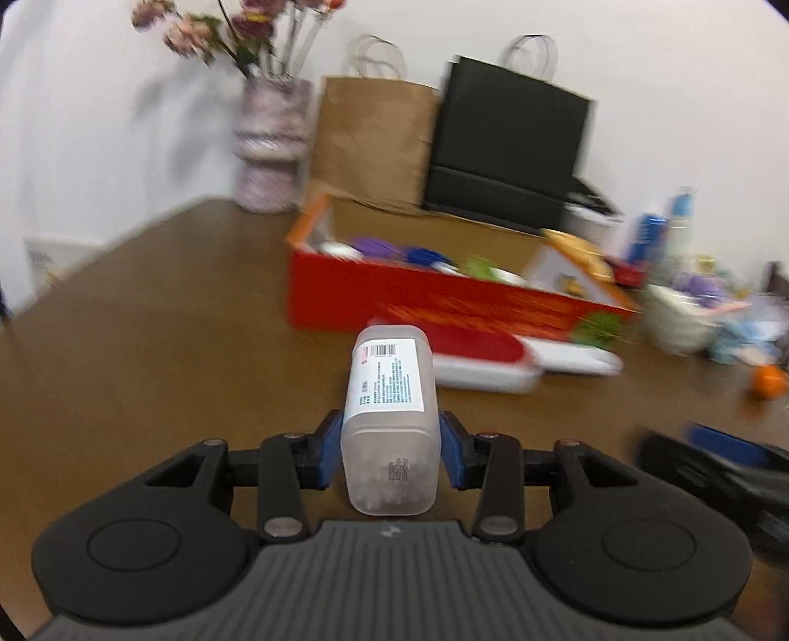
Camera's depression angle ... 29 degrees
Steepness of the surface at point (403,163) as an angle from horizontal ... 79 degrees
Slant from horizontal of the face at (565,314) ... 89 degrees
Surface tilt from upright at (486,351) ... 86 degrees
